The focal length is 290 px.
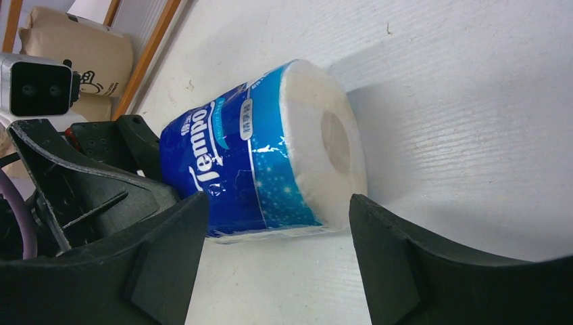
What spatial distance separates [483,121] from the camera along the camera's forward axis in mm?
175

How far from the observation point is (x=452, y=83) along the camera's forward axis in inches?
7.36

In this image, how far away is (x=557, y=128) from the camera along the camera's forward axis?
15.4 centimetres

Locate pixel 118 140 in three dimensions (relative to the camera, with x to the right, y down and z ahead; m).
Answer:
(-0.144, -0.019, 0.253)

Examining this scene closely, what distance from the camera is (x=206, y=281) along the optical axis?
0.34 meters

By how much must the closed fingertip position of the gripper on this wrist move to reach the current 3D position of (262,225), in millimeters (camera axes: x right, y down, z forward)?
(-9, 17, 15)

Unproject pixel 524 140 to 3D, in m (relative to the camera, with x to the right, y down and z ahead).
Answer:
(0.135, -0.012, 0.163)

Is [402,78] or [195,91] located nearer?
[402,78]

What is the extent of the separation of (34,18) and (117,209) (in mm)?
334

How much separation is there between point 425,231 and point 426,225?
113 mm

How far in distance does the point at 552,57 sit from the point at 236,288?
312 millimetres

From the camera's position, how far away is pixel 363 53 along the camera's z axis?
0.23 metres

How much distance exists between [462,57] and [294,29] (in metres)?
0.15

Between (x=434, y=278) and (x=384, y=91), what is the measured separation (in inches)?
6.79

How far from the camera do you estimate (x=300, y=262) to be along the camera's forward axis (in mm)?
258

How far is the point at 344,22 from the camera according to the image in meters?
0.24

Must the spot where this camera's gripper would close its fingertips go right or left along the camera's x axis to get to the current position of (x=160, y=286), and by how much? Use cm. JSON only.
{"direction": "left", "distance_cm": 3.6}

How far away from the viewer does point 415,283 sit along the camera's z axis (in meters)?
0.07

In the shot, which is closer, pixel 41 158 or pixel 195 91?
pixel 41 158

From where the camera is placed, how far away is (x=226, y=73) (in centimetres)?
33.1

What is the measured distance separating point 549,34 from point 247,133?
172 mm

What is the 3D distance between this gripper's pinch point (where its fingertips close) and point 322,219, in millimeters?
27

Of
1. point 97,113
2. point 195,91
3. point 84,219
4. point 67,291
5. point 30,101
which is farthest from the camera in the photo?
point 97,113

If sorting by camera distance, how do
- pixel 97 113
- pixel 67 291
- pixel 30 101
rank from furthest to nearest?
1. pixel 97 113
2. pixel 30 101
3. pixel 67 291

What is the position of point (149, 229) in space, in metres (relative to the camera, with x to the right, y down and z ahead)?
(-0.043, 0.021, 0.093)

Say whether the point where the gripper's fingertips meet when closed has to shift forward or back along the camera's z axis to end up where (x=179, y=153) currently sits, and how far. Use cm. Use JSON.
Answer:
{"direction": "forward", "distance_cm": 3.2}

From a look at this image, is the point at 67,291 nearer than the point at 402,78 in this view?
Yes
